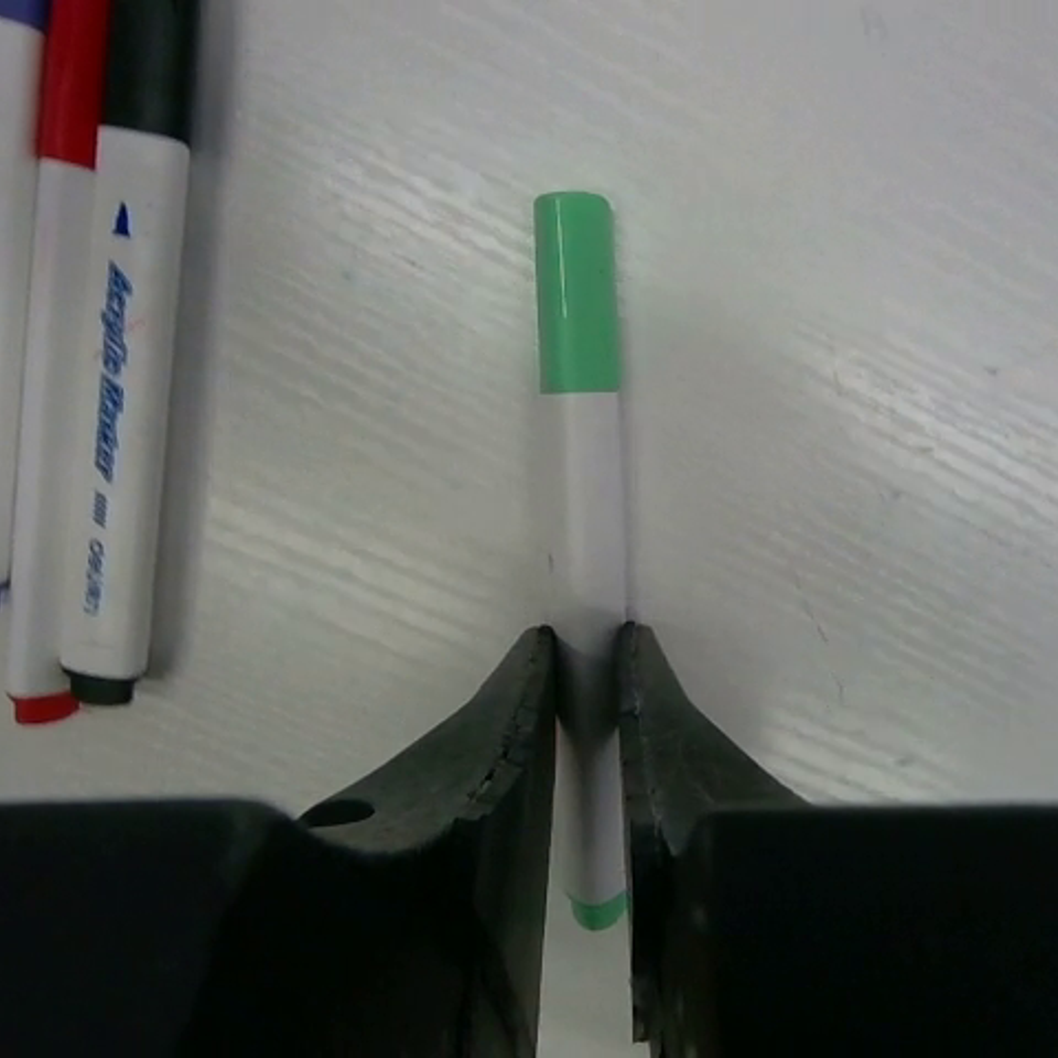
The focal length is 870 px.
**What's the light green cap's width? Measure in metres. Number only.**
0.012

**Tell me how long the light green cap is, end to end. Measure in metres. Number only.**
0.030

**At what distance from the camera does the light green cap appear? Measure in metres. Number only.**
0.136

